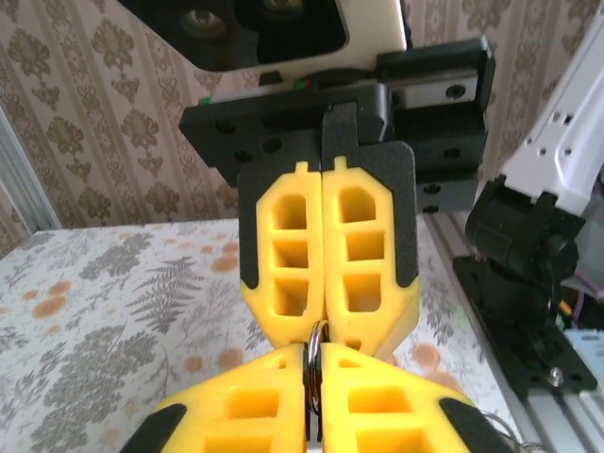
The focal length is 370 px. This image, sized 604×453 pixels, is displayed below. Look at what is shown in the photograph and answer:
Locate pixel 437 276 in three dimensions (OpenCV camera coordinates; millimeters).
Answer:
(170, 63, 471)

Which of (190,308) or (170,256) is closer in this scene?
(190,308)

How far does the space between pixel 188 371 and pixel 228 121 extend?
0.333 m

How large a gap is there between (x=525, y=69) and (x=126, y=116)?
652 mm

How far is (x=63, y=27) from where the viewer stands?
1.840 feet

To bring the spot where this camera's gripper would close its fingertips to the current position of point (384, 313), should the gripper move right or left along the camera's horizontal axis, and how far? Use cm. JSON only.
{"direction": "right", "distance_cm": 1.9}

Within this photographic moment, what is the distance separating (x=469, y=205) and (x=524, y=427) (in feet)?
0.844

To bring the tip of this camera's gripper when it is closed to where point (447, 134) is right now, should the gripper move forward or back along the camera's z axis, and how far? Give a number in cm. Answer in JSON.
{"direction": "forward", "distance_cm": 2.9}

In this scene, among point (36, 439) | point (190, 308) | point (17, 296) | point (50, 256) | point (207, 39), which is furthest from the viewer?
point (50, 256)

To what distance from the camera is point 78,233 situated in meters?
0.666

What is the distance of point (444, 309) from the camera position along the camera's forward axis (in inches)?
16.57

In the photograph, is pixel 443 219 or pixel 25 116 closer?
pixel 443 219

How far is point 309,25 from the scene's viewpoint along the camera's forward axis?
0.092 meters

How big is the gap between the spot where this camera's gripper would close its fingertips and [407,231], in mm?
42

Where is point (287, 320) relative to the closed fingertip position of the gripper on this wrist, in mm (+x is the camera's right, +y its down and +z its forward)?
(-7, -9, 8)

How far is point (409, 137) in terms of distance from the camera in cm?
12.7

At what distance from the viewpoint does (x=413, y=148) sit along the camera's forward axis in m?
0.129

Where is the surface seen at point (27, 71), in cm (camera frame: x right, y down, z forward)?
(-45.6, -25.6, 59.8)

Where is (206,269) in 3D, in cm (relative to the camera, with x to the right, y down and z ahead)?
(-14.3, 6.1, 53.2)

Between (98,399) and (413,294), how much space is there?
0.385 meters

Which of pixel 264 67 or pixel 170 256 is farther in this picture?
pixel 170 256

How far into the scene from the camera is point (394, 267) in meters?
0.097

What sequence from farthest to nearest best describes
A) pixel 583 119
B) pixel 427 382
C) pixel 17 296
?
pixel 17 296
pixel 583 119
pixel 427 382

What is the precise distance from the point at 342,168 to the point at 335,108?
19mm

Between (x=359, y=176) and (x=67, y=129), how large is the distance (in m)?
0.715

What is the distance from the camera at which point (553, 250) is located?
302 millimetres

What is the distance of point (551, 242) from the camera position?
304 mm
